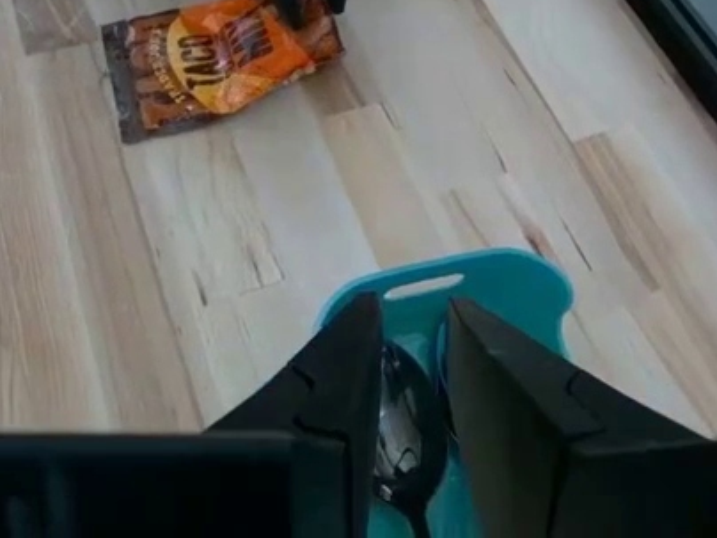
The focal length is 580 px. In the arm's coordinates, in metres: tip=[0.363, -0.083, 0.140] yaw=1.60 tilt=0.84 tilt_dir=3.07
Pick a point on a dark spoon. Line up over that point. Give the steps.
Dark spoon: at (410, 458)
Going straight down, the gripper lands at: (343, 428)
Gap right in the image ≈ 0.026 m
Gap up in the image ≈ -0.013 m
Image right, in the arm's axes = (cos(yaw), sin(yaw)) = (cos(1.60), sin(1.60)) = (-0.029, 1.000)
Image up, in the arm's axes = (-sin(yaw), cos(yaw)) = (-1.000, -0.029)
Move = gap right × image right + gap up × image up = 0.026 × (-0.029, 1.000) + (-0.013) × (-1.000, -0.029) = (0.012, 0.026) m
Goal = tip + move = (0.363, -0.083) + (0.012, 0.026) = (0.375, -0.057) m
Length of the move = √(0.012² + 0.026²) = 0.029 m
Lined up already (within 0.02 m)? 0.029 ≥ 0.02, so no
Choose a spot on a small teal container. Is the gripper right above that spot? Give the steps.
Small teal container: at (506, 279)
Going straight down, the gripper lands at: (343, 428)
Gap right in the image ≈ 0.060 m
Gap up in the image ≈ 0.051 m
Image right, in the arm's axes = (cos(yaw), sin(yaw)) = (cos(1.60), sin(1.60)) = (-0.029, 1.000)
Image up, in the arm's axes = (-sin(yaw), cos(yaw)) = (-1.000, -0.029)
Move = gap right × image right + gap up × image up = 0.060 × (-0.029, 1.000) + 0.051 × (-1.000, -0.029) = (-0.053, 0.059) m
Goal = tip + move = (0.363, -0.083) + (-0.053, 0.059) = (0.310, -0.024) m
Length of the move = √((-0.053)² + 0.059²) = 0.079 m
Lined up (within 0.02 m)? 0.079 ≥ 0.02, so no
